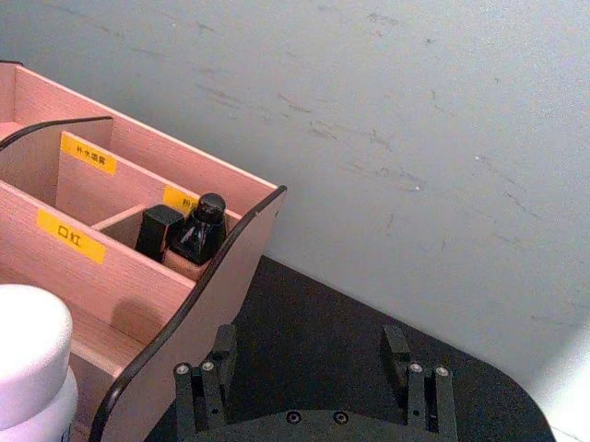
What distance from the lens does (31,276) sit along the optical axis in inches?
9.42

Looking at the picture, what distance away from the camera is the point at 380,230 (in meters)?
0.41

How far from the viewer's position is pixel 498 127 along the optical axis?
34.3cm

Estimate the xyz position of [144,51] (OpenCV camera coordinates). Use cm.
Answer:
(-17.1, -19.7, 41.6)

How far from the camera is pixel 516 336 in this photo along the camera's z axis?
1.344 ft

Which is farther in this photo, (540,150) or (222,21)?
(222,21)

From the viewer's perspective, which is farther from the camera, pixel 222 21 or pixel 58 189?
pixel 222 21

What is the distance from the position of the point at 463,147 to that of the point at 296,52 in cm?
19.3

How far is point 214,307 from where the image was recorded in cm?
24.0

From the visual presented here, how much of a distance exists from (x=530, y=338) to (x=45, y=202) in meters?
0.50

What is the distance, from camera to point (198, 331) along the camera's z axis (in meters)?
0.23

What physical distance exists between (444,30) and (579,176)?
0.610 ft

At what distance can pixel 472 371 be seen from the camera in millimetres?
399

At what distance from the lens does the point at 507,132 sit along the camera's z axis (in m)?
0.34

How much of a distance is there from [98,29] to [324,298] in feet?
1.36

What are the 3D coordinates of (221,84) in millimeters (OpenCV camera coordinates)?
(-79, -153, 404)

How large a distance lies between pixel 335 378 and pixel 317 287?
0.13 meters

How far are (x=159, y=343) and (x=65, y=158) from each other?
0.18m

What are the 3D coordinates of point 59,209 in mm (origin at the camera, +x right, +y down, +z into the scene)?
(-191, -10, 296)

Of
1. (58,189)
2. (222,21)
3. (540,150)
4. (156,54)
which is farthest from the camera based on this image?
(156,54)

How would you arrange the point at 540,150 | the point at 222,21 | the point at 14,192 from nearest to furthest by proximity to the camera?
the point at 14,192 < the point at 540,150 < the point at 222,21

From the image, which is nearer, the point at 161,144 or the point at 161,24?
the point at 161,144

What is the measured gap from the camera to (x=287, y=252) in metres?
0.46
